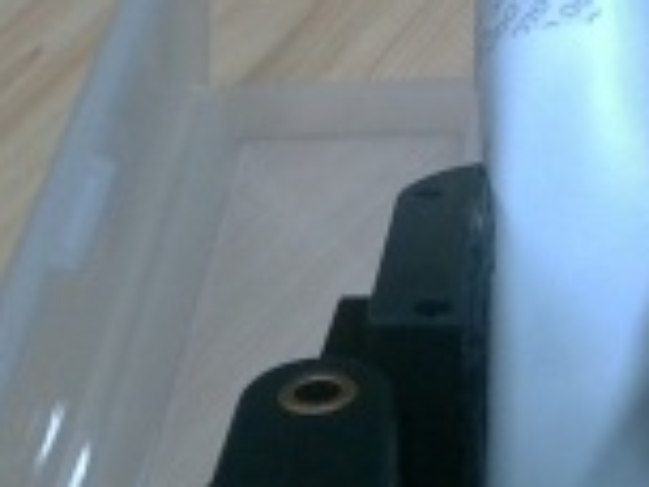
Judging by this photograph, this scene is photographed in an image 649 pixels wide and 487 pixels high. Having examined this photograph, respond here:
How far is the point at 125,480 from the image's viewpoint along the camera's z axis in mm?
213

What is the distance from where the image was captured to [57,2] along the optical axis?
31.6cm

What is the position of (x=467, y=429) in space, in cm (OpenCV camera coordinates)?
(1.2, 1.6, 7.9)

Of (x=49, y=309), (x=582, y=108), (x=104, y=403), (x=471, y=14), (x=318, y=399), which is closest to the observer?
(x=318, y=399)

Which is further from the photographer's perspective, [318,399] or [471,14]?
[471,14]

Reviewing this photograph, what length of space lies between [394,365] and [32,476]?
9.4cm

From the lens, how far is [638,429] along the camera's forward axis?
0.09 meters

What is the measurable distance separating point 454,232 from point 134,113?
94 millimetres

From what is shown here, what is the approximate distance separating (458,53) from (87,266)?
0.14m

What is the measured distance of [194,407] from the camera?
220 millimetres

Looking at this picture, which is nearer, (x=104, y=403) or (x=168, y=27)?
(x=168, y=27)

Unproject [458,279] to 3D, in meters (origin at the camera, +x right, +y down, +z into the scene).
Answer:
(0.012, 0.003, 0.082)

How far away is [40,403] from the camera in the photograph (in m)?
0.15

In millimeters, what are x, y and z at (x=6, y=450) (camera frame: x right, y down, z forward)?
(-43, 28, 138)

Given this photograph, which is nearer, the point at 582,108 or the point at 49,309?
the point at 582,108

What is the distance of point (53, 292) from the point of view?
0.14m

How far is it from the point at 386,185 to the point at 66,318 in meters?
0.11

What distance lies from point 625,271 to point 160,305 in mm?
158

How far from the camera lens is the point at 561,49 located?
0.11m

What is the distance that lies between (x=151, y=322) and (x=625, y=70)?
15.3 centimetres

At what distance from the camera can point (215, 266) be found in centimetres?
24.0

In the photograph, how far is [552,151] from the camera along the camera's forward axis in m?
0.10

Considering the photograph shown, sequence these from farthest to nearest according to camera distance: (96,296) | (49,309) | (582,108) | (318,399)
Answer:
(96,296), (49,309), (582,108), (318,399)
